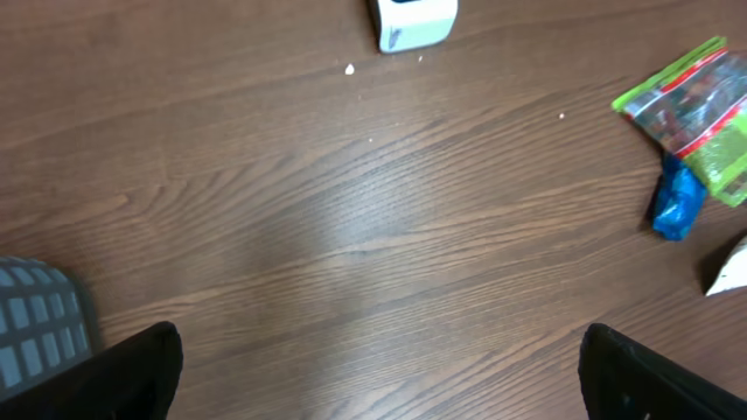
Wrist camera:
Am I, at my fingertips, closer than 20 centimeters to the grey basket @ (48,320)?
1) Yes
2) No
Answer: 2
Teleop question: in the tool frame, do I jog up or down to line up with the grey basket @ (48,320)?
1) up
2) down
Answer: 2
